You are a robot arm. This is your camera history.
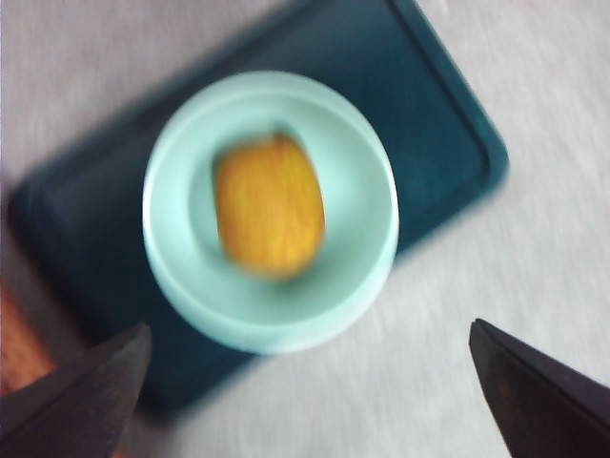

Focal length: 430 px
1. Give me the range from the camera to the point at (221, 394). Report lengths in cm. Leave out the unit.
26.5
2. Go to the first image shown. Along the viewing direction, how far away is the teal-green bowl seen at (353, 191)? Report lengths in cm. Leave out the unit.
24.9
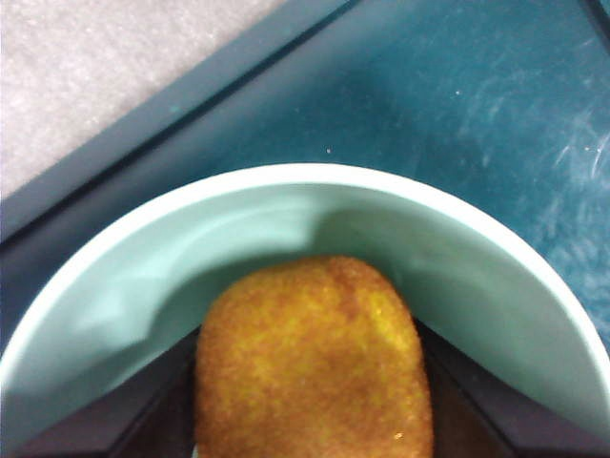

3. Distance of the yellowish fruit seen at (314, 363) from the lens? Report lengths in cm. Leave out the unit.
9.3
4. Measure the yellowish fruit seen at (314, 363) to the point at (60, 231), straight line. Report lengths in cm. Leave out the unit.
9.6
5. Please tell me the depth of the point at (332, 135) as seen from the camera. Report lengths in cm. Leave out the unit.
13.6
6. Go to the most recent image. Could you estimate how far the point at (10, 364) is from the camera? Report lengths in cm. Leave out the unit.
7.7
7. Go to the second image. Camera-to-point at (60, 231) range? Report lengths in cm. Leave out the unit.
13.8
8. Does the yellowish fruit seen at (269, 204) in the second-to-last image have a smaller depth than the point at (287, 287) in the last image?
no
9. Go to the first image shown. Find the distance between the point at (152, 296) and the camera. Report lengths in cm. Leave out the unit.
25.8
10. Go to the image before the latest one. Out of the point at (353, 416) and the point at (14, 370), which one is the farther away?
point at (353, 416)
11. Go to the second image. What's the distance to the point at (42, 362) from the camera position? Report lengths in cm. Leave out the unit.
8.2
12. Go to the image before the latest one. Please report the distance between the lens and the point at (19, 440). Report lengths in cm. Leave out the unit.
7.5
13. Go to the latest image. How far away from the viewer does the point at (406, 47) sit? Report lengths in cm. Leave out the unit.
13.4
